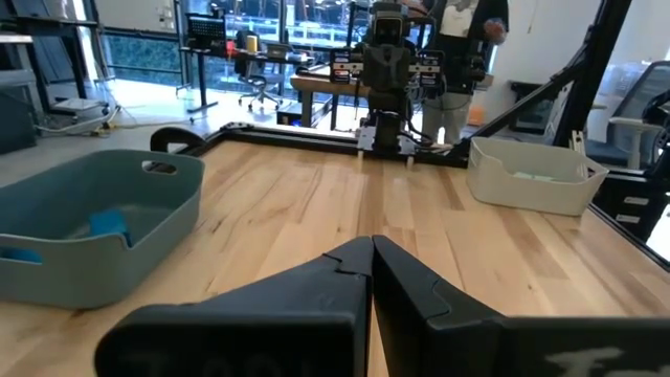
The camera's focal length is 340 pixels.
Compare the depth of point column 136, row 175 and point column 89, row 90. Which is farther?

point column 89, row 90

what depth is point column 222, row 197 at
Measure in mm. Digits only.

512

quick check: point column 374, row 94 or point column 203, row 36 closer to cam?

point column 374, row 94

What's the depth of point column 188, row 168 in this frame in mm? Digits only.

432

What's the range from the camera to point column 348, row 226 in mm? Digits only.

464

